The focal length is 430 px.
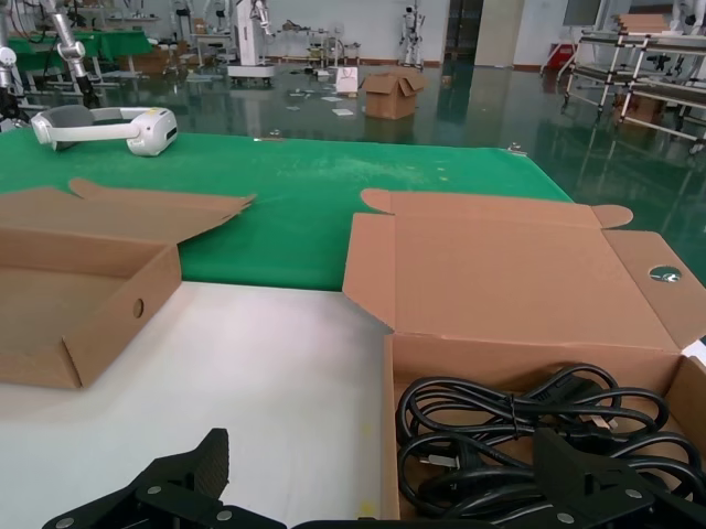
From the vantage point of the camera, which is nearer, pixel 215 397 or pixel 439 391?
pixel 439 391

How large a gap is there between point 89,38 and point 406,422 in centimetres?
559.2

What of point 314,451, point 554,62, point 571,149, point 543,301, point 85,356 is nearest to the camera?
point 314,451

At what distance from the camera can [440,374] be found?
0.36m

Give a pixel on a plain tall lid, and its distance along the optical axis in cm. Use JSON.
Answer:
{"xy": [519, 277], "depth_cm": 39.8}

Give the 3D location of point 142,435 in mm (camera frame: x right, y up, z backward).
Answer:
(-156, -125, -315)

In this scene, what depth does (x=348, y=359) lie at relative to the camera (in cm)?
39.3

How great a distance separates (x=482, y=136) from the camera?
138.38 inches

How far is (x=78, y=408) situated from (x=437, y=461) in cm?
27.5

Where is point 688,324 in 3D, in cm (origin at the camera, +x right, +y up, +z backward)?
(27.2, -4.7, -34.8)

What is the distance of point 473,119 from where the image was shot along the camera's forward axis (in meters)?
3.91

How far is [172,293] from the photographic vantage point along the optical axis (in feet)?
1.54

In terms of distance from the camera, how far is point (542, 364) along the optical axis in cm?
34.4

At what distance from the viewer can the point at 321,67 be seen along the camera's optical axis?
18.391 feet

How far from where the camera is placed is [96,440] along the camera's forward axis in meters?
0.31

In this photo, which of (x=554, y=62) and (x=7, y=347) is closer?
(x=7, y=347)

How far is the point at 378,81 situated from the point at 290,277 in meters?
3.38

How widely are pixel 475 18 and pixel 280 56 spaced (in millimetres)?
2618
